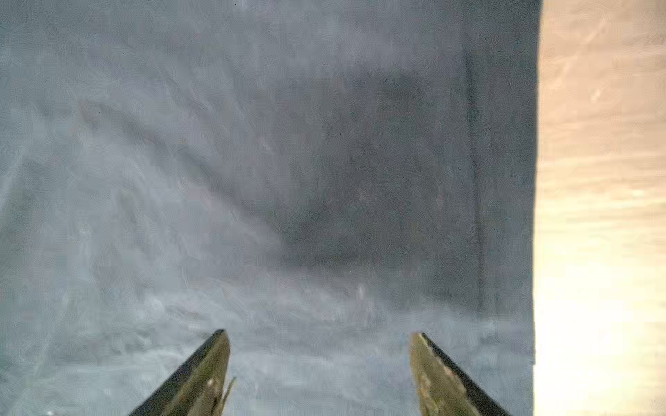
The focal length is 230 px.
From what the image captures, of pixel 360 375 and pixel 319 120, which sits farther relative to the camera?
pixel 360 375

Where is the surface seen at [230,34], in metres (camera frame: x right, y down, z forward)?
(-0.042, -0.075, 0.107)

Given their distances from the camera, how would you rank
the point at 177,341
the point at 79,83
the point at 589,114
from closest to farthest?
the point at 589,114 → the point at 79,83 → the point at 177,341

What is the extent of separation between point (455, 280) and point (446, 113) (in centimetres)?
7.3

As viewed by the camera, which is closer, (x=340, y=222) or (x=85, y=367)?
(x=340, y=222)

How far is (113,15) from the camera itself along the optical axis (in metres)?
0.11

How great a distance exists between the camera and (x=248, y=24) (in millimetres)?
105

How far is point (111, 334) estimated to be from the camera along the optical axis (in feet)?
0.49

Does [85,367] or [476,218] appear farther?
[85,367]

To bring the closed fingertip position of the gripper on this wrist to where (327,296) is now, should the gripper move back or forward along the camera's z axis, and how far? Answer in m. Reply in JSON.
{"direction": "forward", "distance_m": 0.031}

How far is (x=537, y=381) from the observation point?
116mm

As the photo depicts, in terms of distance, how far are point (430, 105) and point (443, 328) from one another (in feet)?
0.33

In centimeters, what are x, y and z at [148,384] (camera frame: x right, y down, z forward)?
(-11.6, 10.9, 15.4)

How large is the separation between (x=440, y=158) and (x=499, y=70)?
0.127 ft

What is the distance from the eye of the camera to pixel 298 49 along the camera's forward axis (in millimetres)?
104

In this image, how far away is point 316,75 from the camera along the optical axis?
0.10 metres

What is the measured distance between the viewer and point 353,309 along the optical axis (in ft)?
0.41

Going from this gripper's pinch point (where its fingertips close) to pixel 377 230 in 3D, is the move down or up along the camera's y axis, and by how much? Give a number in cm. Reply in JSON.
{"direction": "up", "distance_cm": 4.0}

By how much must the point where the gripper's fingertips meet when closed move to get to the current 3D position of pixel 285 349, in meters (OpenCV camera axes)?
(-0.021, 0.026, 0.041)

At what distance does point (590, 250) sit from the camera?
10.2 cm

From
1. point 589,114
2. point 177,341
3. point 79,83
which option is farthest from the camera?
point 177,341

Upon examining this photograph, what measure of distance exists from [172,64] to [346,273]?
0.13 m

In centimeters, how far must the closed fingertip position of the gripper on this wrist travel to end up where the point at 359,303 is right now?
3.6

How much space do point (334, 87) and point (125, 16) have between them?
4.15 inches

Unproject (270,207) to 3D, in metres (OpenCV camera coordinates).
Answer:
(-0.027, 0.000, 0.120)

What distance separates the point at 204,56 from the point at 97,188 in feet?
0.30

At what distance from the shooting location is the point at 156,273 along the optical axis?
0.444 ft
